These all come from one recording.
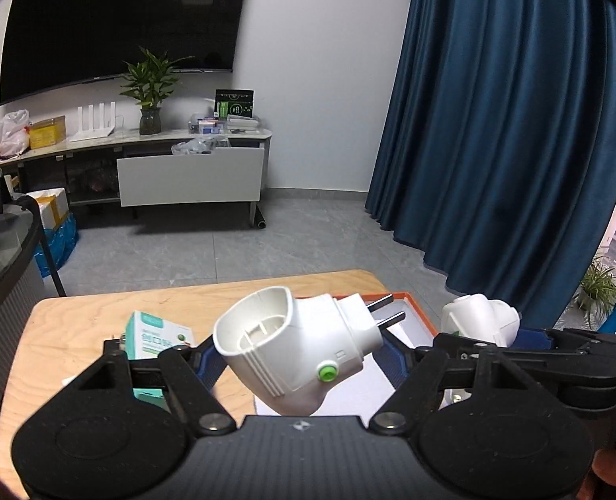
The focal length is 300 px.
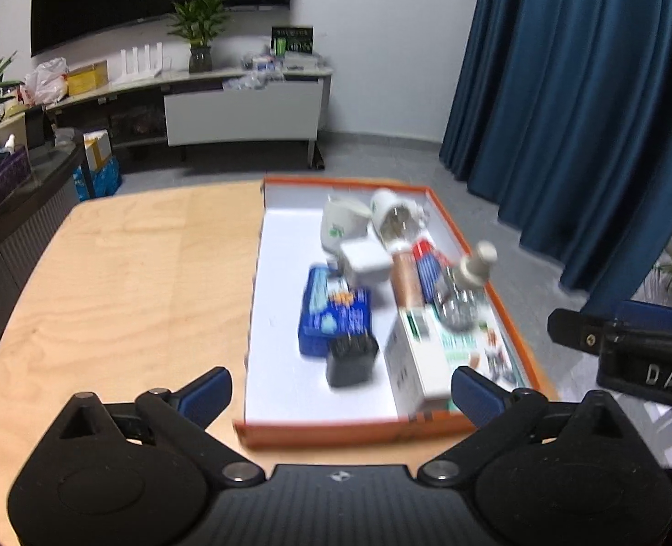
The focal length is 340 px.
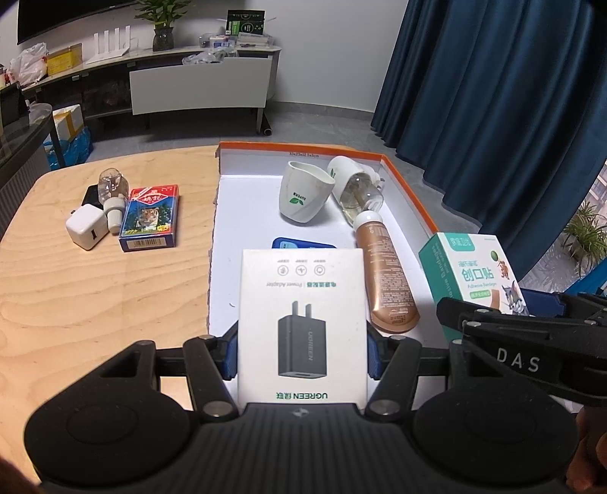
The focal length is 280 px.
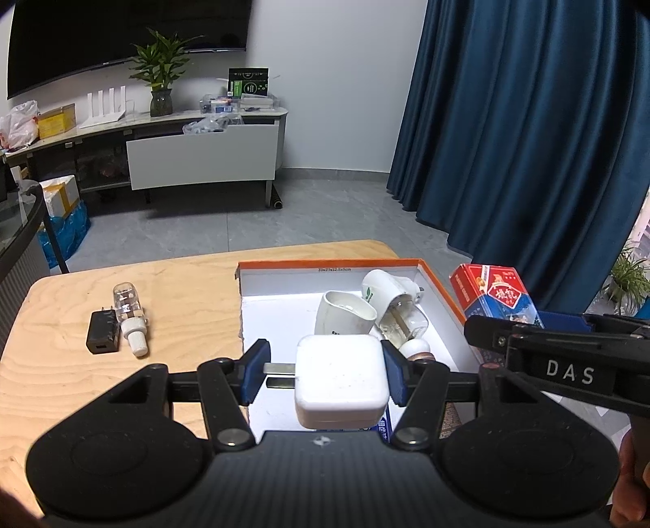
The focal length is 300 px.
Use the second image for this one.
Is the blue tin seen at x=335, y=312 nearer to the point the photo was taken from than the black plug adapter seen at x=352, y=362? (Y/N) N.
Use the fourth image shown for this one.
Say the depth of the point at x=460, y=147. 1.189 m.
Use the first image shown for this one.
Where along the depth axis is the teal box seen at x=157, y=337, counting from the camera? 0.247 m.
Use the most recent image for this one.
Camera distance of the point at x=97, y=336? 0.239 m.
